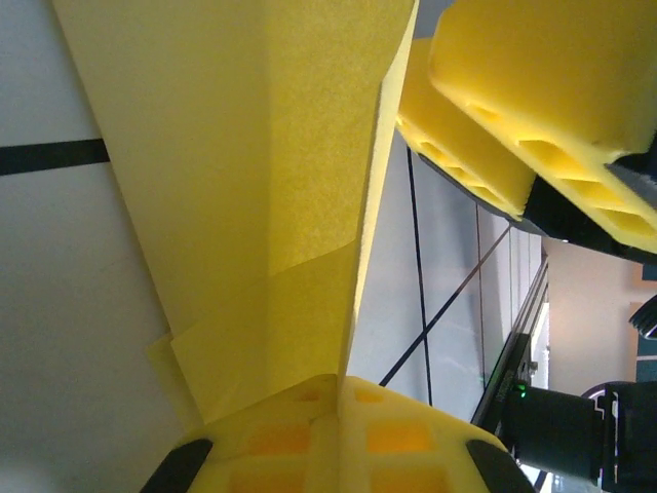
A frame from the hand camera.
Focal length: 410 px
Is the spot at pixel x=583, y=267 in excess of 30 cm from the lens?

yes

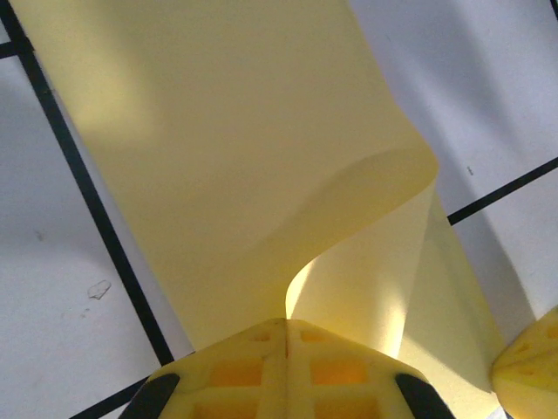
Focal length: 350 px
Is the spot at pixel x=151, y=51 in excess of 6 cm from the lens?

yes

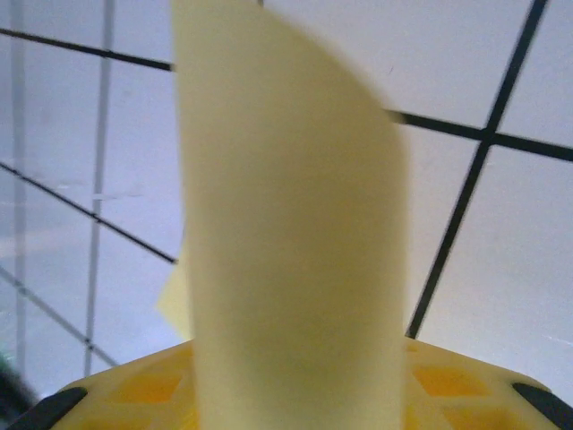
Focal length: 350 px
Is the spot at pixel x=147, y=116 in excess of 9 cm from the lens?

yes

